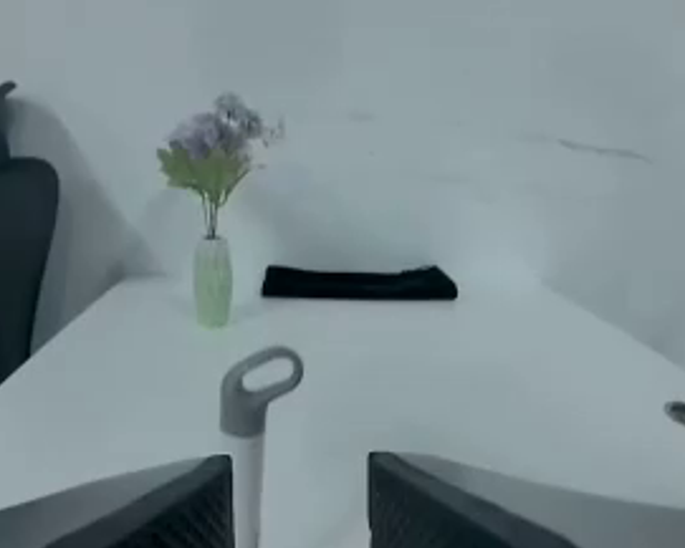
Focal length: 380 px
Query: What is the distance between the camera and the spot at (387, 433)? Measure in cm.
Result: 36 centimeters
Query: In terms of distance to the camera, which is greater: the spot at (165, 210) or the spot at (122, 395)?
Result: the spot at (165, 210)
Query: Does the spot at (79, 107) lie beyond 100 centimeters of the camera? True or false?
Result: false
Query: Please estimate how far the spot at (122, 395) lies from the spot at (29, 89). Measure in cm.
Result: 66 centimeters
